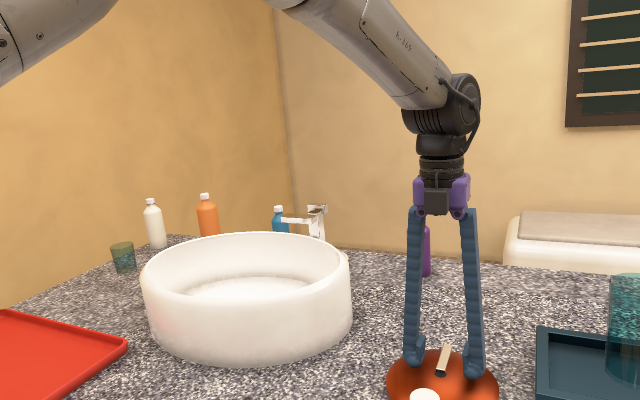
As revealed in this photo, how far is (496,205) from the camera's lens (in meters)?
3.00

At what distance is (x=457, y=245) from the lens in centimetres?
319.5

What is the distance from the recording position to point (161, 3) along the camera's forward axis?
2355mm

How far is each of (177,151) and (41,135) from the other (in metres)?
0.77

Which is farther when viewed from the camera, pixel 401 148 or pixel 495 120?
pixel 401 148

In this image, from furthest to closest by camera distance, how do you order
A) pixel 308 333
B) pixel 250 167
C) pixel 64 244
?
pixel 250 167
pixel 64 244
pixel 308 333

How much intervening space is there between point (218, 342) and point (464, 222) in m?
0.51

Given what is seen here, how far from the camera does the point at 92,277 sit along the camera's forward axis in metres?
1.34

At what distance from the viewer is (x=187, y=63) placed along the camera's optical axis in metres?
2.54

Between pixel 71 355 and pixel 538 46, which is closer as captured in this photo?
pixel 71 355

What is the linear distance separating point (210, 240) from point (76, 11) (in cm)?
97.1

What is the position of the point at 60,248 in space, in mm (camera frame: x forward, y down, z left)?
(1899, 212, 1134)

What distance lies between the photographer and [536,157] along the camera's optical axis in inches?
110.50

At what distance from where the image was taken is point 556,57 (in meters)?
2.61

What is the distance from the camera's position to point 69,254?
1937 mm

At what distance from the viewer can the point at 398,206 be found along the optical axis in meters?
3.31

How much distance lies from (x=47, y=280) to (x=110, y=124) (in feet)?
2.51

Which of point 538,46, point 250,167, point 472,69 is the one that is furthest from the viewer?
point 250,167

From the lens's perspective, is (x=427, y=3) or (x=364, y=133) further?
(x=364, y=133)

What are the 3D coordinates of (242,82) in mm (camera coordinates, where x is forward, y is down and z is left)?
(3024, -818, 539)

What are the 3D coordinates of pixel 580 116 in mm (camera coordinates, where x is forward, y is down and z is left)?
(2597, -499, -1557)

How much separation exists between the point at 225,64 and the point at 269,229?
1.27 m

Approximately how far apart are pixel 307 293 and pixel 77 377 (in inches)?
18.11
